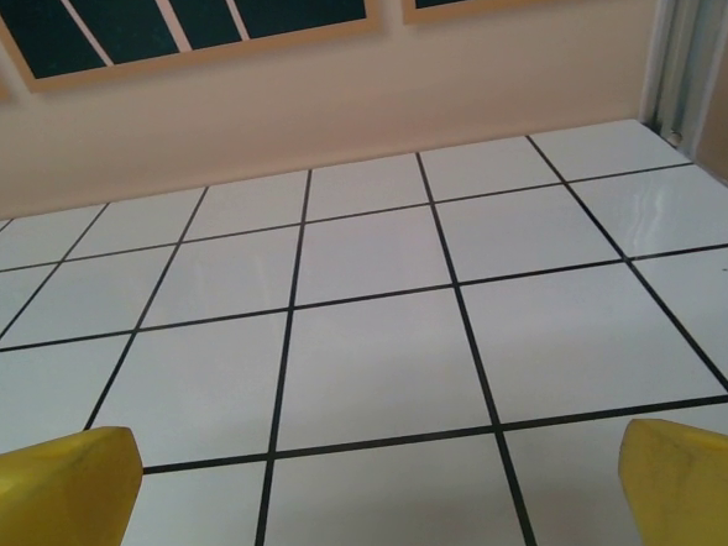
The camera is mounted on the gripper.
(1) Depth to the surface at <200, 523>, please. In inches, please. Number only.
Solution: 7.7
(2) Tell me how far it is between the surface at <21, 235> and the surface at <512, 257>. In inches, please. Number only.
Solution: 17.0
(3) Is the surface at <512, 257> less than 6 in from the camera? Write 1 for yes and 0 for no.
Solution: 0
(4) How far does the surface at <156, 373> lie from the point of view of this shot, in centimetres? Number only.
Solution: 27.0
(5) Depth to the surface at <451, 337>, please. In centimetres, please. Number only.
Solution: 25.6
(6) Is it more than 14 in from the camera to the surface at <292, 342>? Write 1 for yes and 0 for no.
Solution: 0
